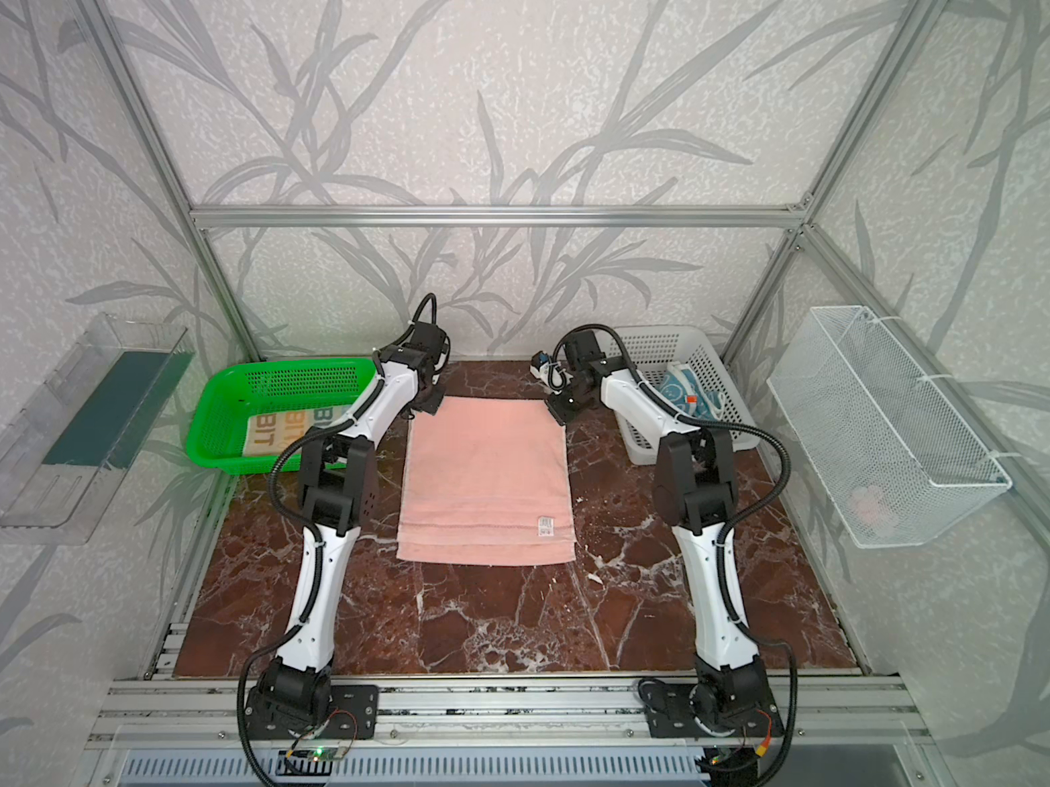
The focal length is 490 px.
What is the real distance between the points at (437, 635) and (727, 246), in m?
0.97
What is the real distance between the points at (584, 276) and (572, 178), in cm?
22.7
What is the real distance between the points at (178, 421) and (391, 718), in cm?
67.3
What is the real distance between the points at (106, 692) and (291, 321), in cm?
78.4
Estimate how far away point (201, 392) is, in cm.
104.6
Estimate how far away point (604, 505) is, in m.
0.99
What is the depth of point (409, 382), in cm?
77.0
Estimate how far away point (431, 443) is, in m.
1.04
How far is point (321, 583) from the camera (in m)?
0.65
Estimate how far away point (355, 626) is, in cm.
84.1
